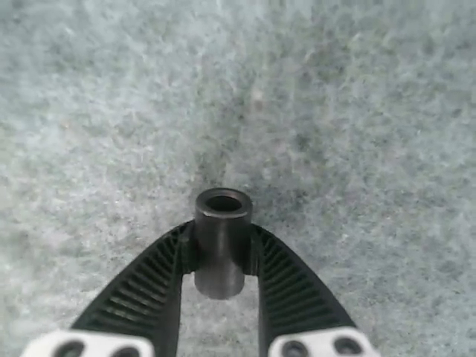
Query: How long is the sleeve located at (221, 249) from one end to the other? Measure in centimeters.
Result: 3.9
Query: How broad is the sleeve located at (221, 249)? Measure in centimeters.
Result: 1.9
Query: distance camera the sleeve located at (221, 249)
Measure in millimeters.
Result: 109
